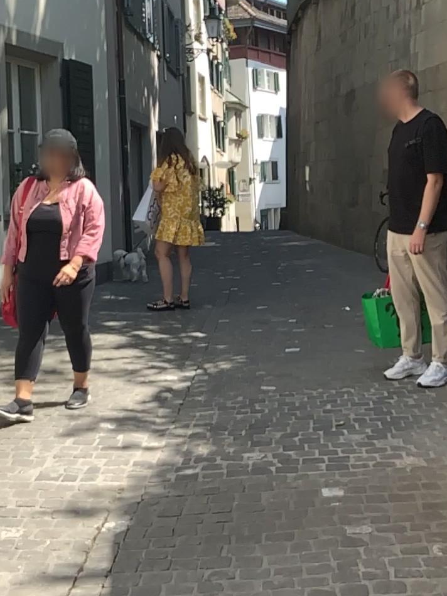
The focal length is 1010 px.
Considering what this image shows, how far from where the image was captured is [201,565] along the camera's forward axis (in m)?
3.47

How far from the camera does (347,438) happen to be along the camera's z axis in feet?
16.0

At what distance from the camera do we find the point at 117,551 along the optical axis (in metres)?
3.64

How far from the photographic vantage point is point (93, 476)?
4510mm
